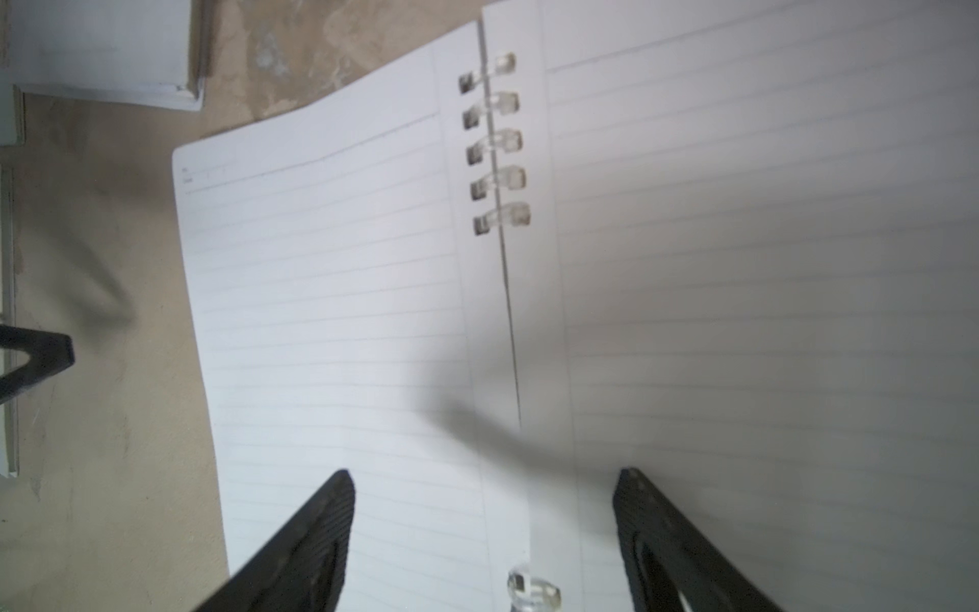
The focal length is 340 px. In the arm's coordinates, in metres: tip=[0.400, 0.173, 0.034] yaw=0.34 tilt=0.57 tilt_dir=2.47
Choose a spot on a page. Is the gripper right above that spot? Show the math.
Page: pixel (344, 277)
Where the gripper would land: (505, 467)
Offset right in the picture ≈ -0.063 m
Offset up in the picture ≈ 0.059 m
Picture right, in the arm's axes = (cos(yaw), sin(yaw)) = (cos(0.34), sin(0.34)) = (0.943, 0.333)
Picture up, in the arm's axes = (-sin(yaw), cos(yaw)) = (-0.333, 0.943)
Move = offset right × picture right + offset up × picture up = -0.063 × (0.943, 0.333) + 0.059 × (-0.333, 0.943) = (-0.079, 0.035) m
Goal = tip + move = (0.400, 0.173) + (-0.079, 0.035) = (0.321, 0.208) m
Length of the move = √((-0.079)² + 0.035²) = 0.086 m
Lined up (within 0.02 m)? 0.086 ≥ 0.02, so no
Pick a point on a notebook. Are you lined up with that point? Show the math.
Notebook: pixel (613, 238)
Where the gripper would land: (505, 467)
Offset right in the picture ≈ 0.033 m
Offset up in the picture ≈ 0.068 m
Picture right, in the arm's axes = (cos(yaw), sin(yaw)) = (cos(0.34), sin(0.34)) = (0.943, 0.333)
Picture up, in the arm's axes = (-sin(yaw), cos(yaw)) = (-0.333, 0.943)
Move = offset right × picture right + offset up × picture up = 0.033 × (0.943, 0.333) + 0.068 × (-0.333, 0.943) = (0.008, 0.075) m
Goal = tip + move = (0.400, 0.173) + (0.008, 0.075) = (0.408, 0.248) m
Length of the move = √(0.008² + 0.075²) = 0.075 m
Lined up (within 0.02 m)? 0.075 ≥ 0.02, so no
